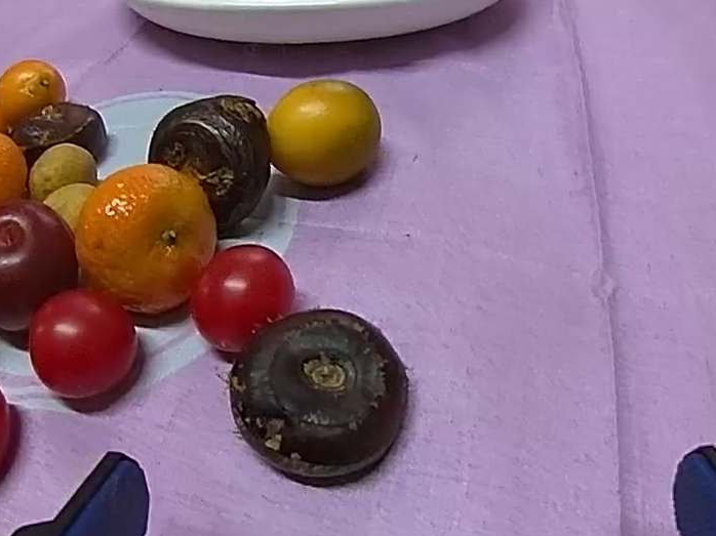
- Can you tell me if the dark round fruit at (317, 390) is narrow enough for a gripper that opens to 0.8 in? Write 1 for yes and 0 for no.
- 0
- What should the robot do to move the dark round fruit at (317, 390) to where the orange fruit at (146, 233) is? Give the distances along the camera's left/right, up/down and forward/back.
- Left 2.0 in, then up 1.5 in, then forward 0.7 in
